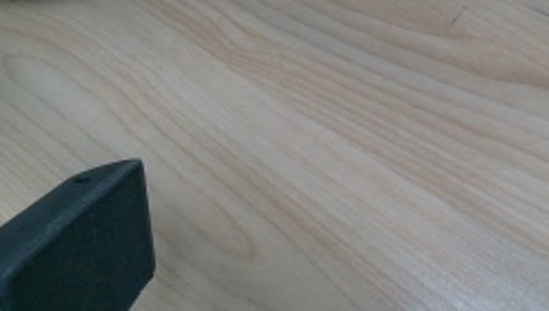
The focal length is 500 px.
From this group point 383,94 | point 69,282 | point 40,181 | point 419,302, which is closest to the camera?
point 69,282

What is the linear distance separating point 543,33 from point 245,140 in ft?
0.64

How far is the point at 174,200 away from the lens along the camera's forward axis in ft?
0.63

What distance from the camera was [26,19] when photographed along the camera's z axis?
0.26m

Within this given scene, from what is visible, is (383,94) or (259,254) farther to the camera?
(383,94)

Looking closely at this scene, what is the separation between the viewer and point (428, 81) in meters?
0.24

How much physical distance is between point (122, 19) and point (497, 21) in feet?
0.69

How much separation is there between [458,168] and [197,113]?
0.12 m

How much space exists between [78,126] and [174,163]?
44 mm

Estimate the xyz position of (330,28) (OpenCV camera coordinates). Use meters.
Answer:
(0.031, -0.069, 0.267)

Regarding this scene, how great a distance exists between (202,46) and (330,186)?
10.3 cm

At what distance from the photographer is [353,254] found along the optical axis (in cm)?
17.8

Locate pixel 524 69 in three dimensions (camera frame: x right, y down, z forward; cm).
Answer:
(13.6, -4.7, 25.3)

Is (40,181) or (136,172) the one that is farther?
(40,181)

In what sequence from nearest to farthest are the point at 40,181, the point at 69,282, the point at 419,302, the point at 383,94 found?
the point at 69,282 < the point at 419,302 < the point at 40,181 < the point at 383,94

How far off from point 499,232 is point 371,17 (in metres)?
0.15

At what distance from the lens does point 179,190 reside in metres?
0.20

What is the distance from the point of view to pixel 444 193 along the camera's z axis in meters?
0.20

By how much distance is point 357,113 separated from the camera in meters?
0.23

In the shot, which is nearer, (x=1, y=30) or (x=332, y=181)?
(x=332, y=181)

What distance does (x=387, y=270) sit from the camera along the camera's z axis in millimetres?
174

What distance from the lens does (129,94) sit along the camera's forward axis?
8.95 inches

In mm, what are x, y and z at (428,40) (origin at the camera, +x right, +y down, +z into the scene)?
(86, -64, 266)
